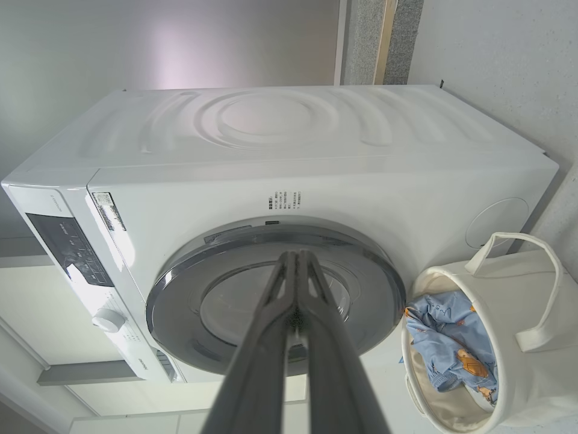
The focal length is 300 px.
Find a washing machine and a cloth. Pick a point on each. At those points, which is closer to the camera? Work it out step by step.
Washing machine: at (194, 181), depth ≈ 41.5 cm
Cloth: at (451, 341), depth ≈ 48.9 cm
Comparison: 41.5 < 48.9
Answer: washing machine
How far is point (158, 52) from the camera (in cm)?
113.5
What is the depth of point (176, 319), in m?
0.564
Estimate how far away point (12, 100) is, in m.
1.141
